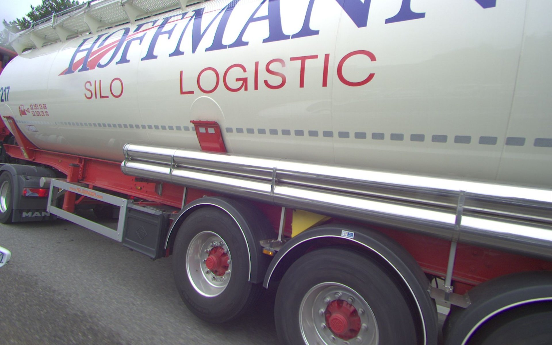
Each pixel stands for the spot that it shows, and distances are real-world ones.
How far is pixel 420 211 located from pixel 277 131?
2.26 meters

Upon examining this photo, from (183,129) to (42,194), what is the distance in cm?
321

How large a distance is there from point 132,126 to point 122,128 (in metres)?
0.31

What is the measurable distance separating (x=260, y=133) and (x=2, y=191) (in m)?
5.99

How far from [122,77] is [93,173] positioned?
2089 mm

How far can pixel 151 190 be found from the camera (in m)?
4.01

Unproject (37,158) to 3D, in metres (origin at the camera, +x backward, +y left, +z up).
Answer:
(-6.03, 5.09, 0.43)

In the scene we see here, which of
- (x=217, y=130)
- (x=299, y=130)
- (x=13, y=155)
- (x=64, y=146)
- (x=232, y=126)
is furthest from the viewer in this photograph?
(x=13, y=155)

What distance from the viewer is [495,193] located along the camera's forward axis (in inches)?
62.9

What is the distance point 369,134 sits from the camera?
2057 mm

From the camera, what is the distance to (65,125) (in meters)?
4.69

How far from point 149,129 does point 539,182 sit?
3.69 metres

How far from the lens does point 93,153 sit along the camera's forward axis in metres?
4.82

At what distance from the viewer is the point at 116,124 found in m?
3.71

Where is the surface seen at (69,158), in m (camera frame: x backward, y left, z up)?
(-5.31, 3.89, 0.40)

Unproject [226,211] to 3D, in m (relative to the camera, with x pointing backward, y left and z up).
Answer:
(-3.26, 0.58, -0.35)

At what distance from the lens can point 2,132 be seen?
22.7 feet

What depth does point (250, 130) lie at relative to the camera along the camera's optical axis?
2636 millimetres

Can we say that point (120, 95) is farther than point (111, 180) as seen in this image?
No

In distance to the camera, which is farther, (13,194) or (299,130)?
(13,194)

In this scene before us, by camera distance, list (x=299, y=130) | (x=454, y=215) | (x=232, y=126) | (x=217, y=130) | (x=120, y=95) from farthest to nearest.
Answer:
(x=120, y=95)
(x=454, y=215)
(x=217, y=130)
(x=232, y=126)
(x=299, y=130)

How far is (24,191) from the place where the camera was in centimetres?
512

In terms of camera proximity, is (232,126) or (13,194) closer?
(232,126)
